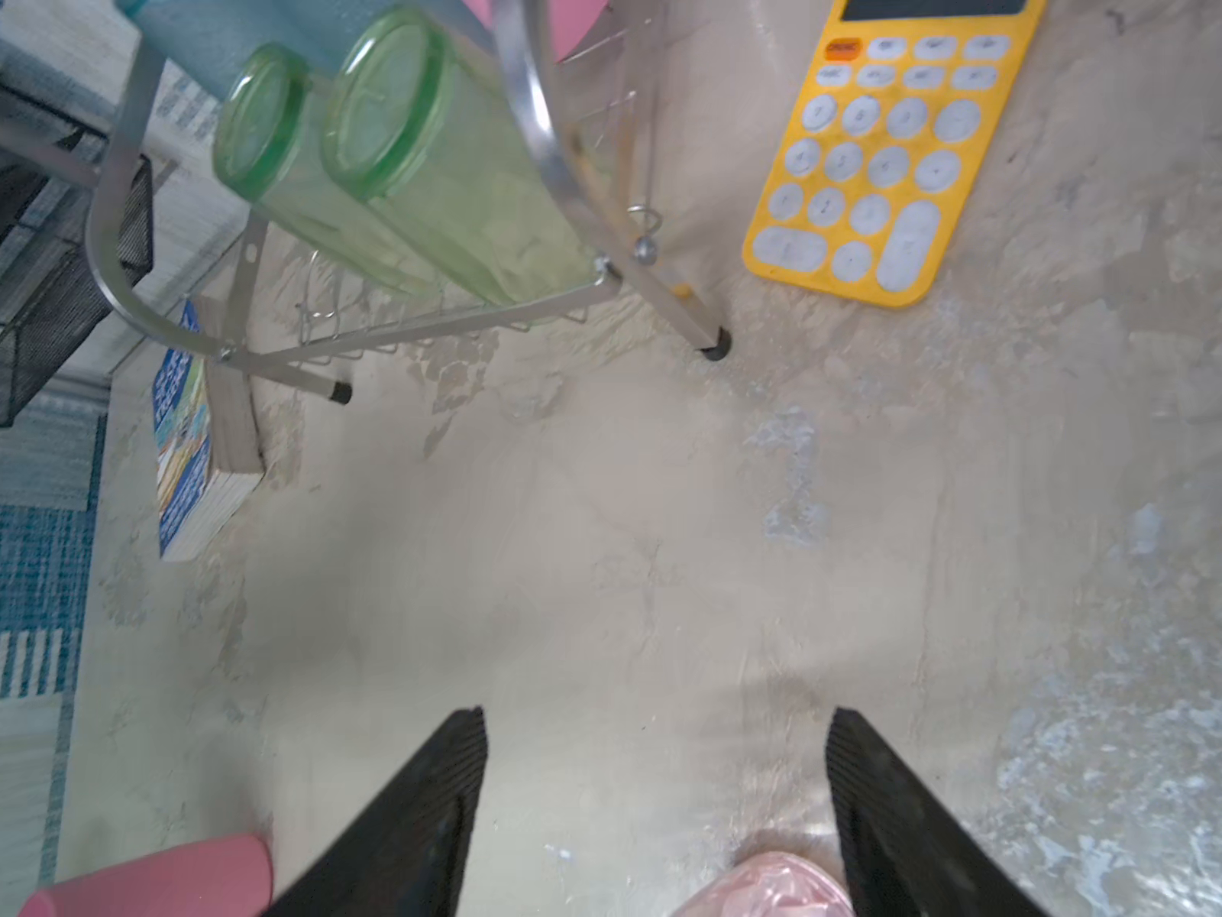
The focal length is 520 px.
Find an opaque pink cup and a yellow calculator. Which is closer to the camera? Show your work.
Opaque pink cup: at (212, 876), depth ≈ 32.0 cm
Yellow calculator: at (915, 68), depth ≈ 21.6 cm
Compare the depths: 21.6 < 32.0
Closer to the camera: yellow calculator
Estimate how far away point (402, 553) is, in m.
0.340
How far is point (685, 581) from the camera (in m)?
0.243
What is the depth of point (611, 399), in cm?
28.1
